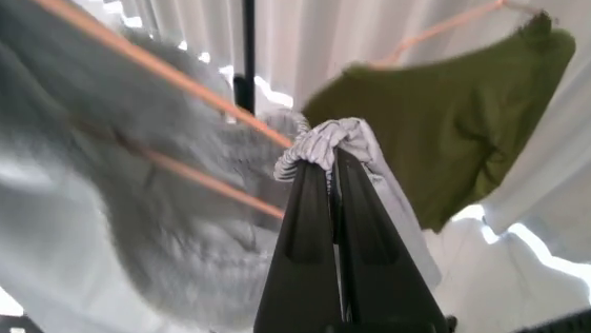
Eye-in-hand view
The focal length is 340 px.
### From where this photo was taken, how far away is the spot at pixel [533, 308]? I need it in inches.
Around 48.3 in.

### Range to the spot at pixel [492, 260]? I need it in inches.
Close to 51.9 in.

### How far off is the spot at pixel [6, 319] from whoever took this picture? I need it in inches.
It's about 41.0 in away.

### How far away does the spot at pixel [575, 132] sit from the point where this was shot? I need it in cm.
It's 97.9 cm away.

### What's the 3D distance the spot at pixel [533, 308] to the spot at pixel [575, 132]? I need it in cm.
Roughly 67.2 cm.

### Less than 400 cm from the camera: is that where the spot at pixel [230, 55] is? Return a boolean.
True

